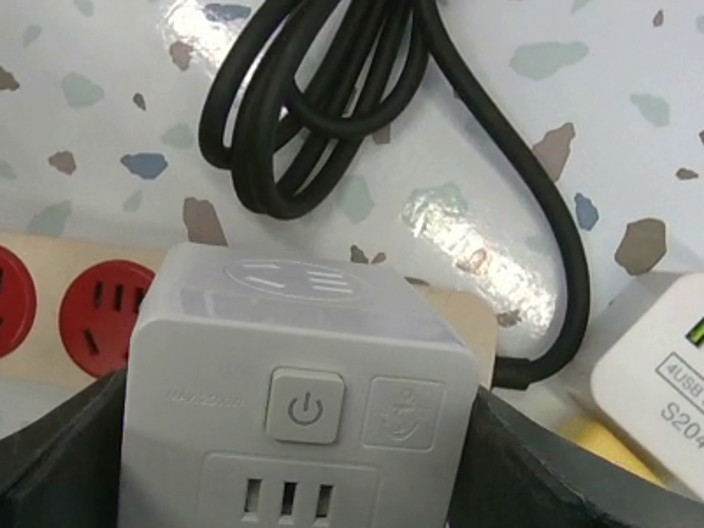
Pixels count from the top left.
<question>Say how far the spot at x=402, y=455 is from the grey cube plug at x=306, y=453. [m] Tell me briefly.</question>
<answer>I'd say 0.016 m.</answer>
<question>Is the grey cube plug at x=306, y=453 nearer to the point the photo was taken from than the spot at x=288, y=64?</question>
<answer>yes</answer>
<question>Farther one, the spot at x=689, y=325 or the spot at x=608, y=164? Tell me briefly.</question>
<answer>The spot at x=608, y=164 is deeper.</answer>
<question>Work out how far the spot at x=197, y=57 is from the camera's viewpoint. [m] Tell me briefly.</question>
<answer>Approximately 0.233 m.</answer>
